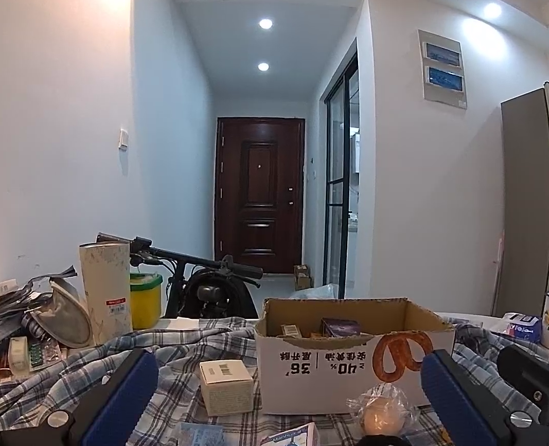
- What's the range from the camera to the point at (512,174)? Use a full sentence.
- The distance from the camera to the point at (512,174) is 156.8 cm.
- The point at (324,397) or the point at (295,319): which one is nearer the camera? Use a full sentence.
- Between the point at (324,397) and the point at (295,319), the one closer to the camera is the point at (324,397).
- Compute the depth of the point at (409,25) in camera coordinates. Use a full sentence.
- Looking through the camera, the point at (409,25) is about 160.4 cm away.
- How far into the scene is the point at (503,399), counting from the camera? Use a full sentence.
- The distance between the lens and the point at (503,399) is 26.3 cm.
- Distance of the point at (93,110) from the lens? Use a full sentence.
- Along the camera's viewing axis, the point at (93,110) is 102.8 cm out.
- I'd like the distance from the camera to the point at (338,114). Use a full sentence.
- The z-distance from the camera to the point at (338,114) is 285.1 cm.
